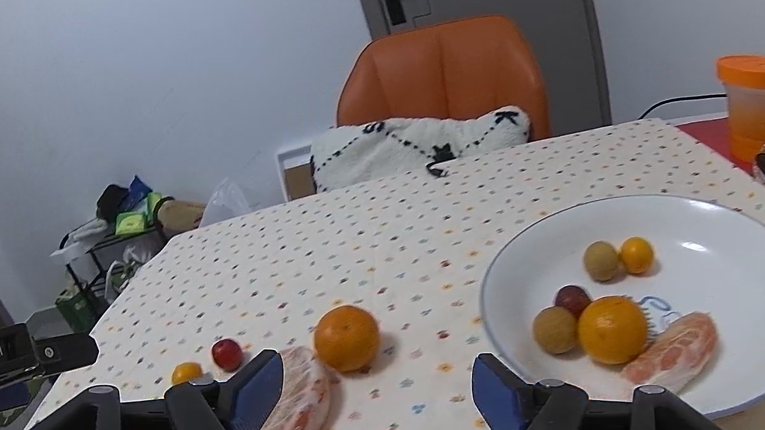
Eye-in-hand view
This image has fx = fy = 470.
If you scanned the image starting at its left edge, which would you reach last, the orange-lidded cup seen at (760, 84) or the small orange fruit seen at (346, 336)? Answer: The orange-lidded cup.
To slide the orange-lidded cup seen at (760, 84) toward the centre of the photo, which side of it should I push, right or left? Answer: Right.
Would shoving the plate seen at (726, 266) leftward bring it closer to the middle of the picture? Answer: Yes.
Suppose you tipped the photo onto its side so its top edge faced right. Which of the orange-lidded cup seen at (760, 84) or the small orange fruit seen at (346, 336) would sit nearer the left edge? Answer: The small orange fruit.
